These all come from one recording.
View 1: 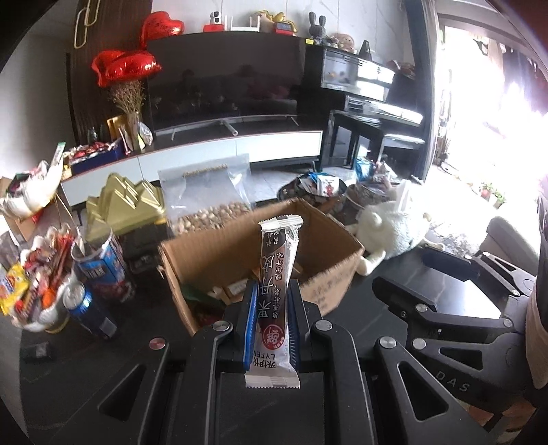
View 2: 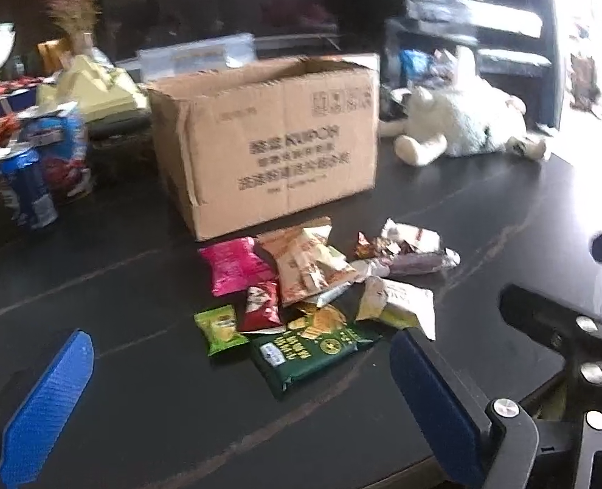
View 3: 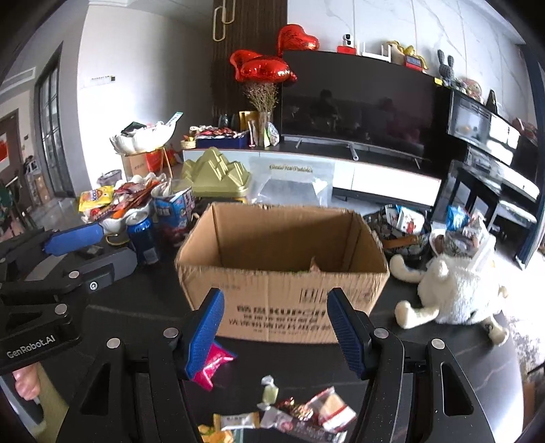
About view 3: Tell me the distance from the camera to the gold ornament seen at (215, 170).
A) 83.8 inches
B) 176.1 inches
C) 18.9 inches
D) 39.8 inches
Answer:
C
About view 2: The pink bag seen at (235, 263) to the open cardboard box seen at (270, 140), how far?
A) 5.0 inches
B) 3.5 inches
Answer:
A
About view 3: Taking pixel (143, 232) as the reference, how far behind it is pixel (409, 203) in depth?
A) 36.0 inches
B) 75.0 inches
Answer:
A
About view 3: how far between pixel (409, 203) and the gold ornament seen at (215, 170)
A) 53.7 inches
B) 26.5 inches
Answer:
A
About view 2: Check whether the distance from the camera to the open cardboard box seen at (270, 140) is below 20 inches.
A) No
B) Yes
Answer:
B
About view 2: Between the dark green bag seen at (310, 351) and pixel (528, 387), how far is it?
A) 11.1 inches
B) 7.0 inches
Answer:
B
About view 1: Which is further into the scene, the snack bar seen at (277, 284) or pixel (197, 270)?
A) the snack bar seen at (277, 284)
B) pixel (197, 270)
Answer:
B
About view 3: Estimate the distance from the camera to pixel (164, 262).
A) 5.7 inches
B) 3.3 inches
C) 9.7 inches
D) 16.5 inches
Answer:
D
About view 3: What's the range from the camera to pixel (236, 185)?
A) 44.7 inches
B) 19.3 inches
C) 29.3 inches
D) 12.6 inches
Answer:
B
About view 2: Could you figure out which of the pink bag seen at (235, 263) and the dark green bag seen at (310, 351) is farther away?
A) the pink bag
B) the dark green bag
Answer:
A
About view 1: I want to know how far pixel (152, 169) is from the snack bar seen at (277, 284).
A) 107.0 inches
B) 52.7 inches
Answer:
B
